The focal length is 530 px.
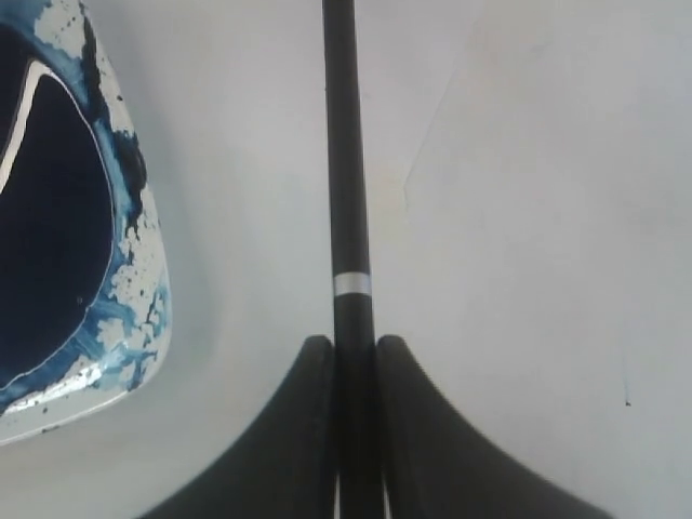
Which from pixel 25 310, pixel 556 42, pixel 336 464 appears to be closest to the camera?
pixel 336 464

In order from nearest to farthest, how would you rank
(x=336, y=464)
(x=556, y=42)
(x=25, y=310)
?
(x=336, y=464) < (x=25, y=310) < (x=556, y=42)

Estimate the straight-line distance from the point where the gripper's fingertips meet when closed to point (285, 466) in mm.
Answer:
50

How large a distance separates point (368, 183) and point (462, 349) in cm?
10.2

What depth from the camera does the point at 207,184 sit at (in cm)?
27.8

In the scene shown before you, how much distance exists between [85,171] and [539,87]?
0.783 ft

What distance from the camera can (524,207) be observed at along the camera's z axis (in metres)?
0.287

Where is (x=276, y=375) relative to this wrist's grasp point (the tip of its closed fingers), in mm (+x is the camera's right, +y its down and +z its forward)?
(-37, 39, 158)

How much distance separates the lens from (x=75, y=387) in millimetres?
259

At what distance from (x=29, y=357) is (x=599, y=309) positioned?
29.3 centimetres

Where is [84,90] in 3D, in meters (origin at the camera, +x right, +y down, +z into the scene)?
(-0.128, -0.072, 0.264)

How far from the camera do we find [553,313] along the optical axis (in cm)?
28.7

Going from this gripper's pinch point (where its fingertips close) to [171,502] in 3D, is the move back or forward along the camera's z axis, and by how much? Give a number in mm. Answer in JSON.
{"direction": "back", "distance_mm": 56}

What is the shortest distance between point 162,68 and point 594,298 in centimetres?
25.8

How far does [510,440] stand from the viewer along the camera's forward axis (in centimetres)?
28.5

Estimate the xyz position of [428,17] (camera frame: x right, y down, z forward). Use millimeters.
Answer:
(45, -117, 286)

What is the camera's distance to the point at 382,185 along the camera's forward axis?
0.929ft

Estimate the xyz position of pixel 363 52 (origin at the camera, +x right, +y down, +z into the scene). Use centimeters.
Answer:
(1.0, -9.8, 28.4)

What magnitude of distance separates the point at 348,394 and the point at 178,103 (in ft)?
0.714

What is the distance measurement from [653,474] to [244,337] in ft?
0.758

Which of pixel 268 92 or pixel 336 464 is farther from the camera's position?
pixel 268 92

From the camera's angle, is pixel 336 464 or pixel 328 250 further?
pixel 328 250

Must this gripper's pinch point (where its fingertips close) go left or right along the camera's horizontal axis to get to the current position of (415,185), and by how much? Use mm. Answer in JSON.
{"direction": "right", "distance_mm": 36}

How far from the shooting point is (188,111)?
27.8cm

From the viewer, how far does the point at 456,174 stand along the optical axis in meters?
0.286

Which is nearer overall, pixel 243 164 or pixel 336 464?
pixel 336 464

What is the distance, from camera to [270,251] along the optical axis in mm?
279
